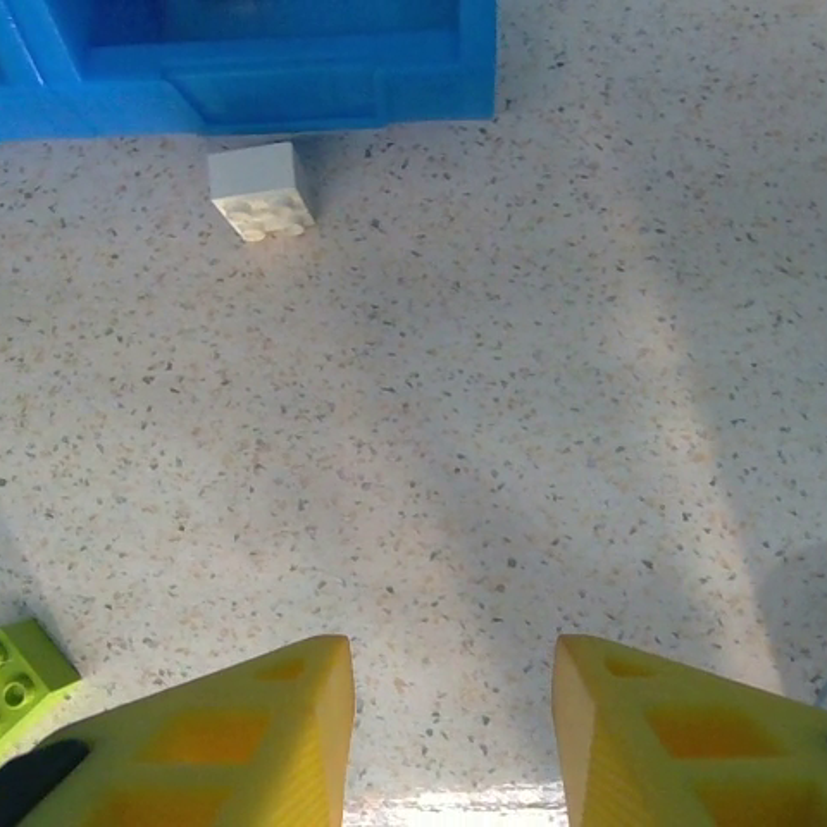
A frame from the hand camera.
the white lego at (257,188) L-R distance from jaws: Left: 69 mm.
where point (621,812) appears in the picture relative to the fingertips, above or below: Below.
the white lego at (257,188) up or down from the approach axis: Up.
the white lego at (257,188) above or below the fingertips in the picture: Above.
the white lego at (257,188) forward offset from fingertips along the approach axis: 187 mm.
